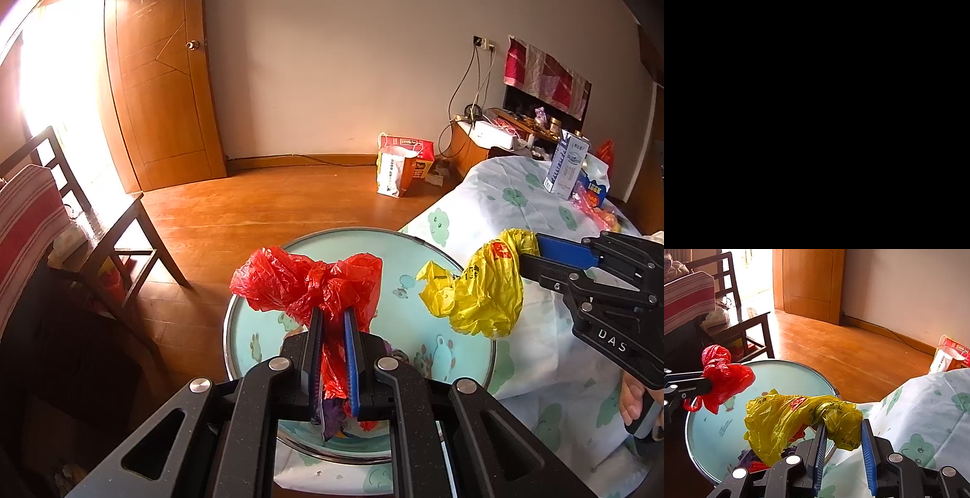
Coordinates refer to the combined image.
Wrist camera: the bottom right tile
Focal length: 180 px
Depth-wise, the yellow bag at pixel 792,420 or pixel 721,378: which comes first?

the yellow bag at pixel 792,420

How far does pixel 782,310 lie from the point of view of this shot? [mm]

2236 mm

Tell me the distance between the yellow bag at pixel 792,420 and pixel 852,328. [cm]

180.3 cm

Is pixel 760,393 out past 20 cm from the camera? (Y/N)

Y

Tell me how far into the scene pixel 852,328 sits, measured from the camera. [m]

1.808 m

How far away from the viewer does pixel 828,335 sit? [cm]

166.4 cm

